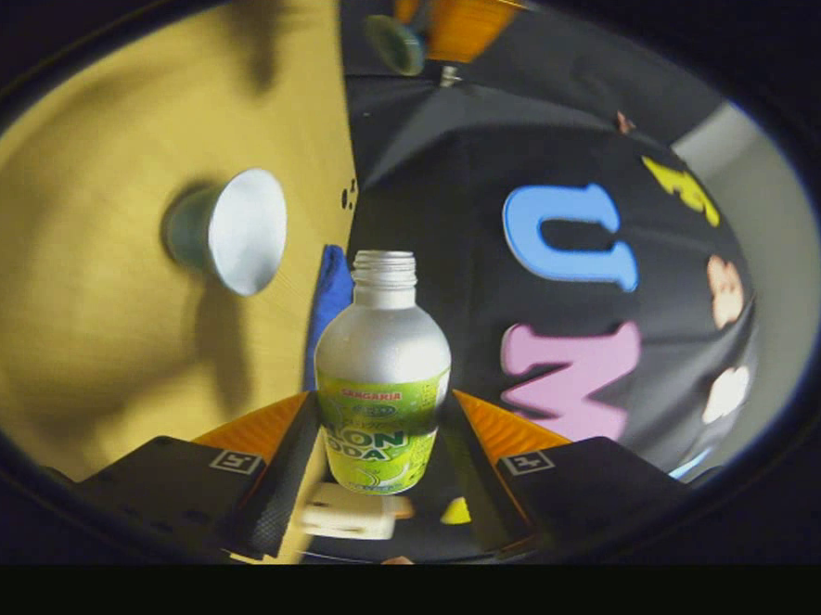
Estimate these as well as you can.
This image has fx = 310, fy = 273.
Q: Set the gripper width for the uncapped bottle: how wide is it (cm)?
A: The uncapped bottle measures 5.6cm across.
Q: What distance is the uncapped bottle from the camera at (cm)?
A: The range from the camera to the uncapped bottle is 11.3cm.
